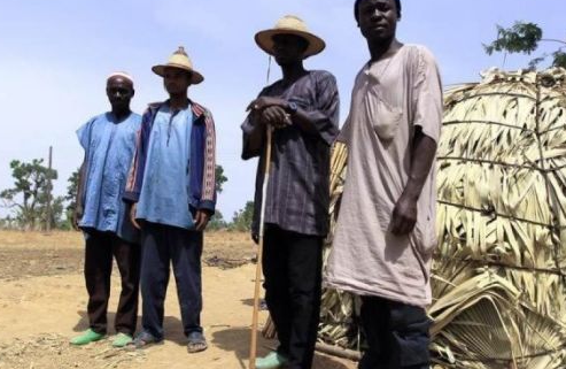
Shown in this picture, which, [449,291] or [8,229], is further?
[8,229]

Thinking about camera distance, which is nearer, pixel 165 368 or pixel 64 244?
pixel 165 368

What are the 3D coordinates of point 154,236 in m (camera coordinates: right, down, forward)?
(-0.85, 0.34, 3.80)

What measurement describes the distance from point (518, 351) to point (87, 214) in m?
2.93

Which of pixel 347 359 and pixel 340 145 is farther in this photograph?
pixel 340 145

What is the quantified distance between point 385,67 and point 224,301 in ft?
13.2

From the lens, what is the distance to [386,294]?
2.39 meters

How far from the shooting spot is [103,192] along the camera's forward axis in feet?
13.4

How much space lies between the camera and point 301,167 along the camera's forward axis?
3073 mm

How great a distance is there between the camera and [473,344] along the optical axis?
3229 mm

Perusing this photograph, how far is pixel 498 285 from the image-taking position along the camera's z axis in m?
3.10

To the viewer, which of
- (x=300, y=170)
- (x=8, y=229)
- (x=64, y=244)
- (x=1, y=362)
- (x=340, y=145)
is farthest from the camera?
(x=8, y=229)

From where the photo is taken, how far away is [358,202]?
258 centimetres

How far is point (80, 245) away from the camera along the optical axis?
14.9 m

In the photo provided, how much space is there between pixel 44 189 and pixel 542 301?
27.0 metres

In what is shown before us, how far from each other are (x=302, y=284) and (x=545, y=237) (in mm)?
1386

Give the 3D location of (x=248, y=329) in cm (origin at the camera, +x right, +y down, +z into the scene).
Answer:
(-27, 114, 447)

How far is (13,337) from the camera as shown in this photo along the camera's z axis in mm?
4365

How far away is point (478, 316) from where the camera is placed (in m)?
3.20

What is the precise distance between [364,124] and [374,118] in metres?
0.09

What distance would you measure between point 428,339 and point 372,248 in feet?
1.51

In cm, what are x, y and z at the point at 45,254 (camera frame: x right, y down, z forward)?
(-450, 133, 1092)

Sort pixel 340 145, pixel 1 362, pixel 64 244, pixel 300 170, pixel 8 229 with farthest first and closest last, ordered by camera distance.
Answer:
pixel 8 229 > pixel 64 244 > pixel 340 145 > pixel 1 362 > pixel 300 170
